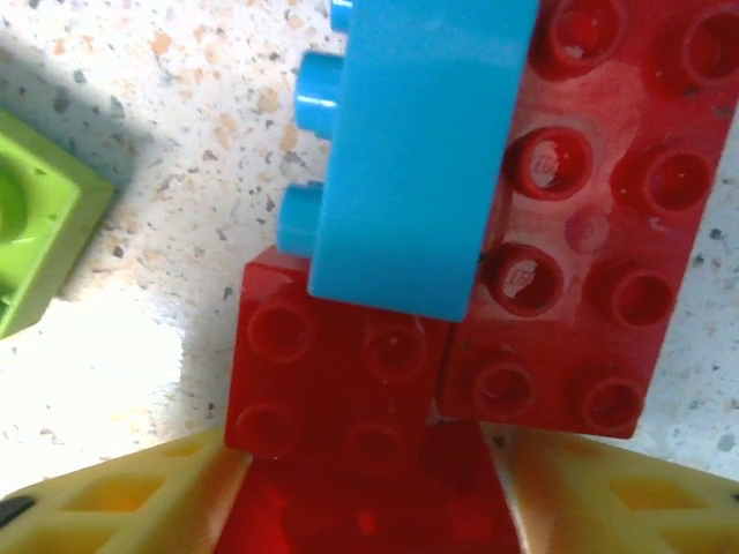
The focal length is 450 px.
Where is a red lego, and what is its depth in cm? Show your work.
Pixel: (445, 507)
Edges: (243, 487), (500, 487)
Span in pixels = 500 - 243 = 257 px
Physical span ≈ 4.5 cm
Distance from the camera = focal length · physical span / span in pixels = 450 · 4.5 / 257 = 7.9 cm
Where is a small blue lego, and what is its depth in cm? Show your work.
Pixel: (413, 109)
Edges: (296, 117), (500, 166)
Span in pixels = √((500 - 296)² + (166 - 117)²) = 210 px
Physical span ≈ 2.4 cm
Distance from the camera = focal length · physical span / span in pixels = 450 · 2.4 / 210 = 5.1 cm
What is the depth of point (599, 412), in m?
0.070
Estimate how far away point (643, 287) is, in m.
0.065
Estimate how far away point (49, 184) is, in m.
0.071
